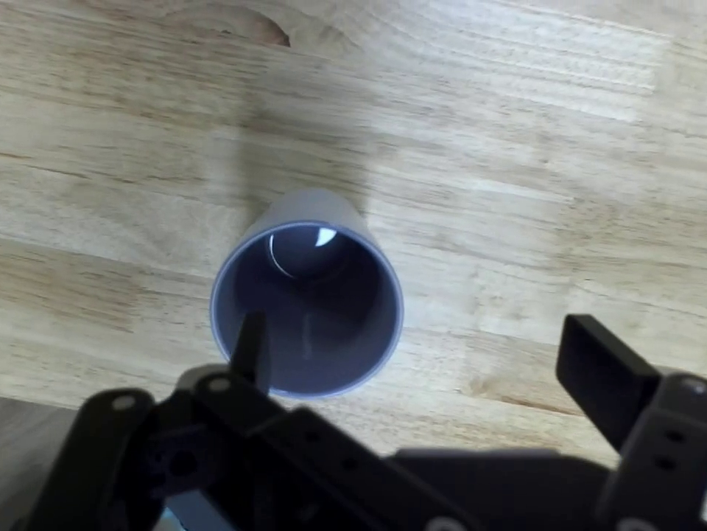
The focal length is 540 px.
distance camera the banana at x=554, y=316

There isn't a banana in this view.

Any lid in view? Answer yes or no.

No.

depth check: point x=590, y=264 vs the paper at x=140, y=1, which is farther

No paper in view, so I can't say.

